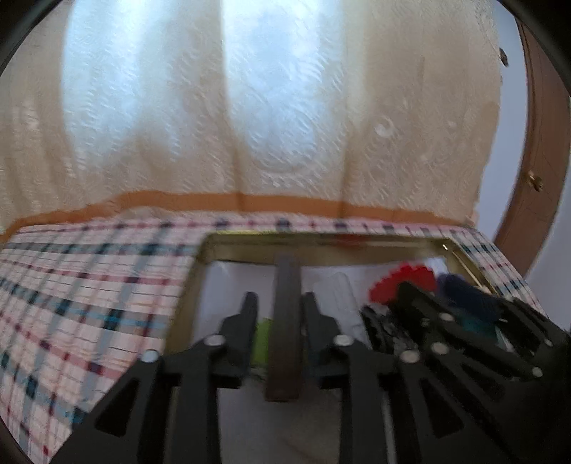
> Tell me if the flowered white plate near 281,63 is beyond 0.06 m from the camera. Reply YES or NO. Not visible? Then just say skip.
skip
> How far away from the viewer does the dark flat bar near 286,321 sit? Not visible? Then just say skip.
~0.099 m
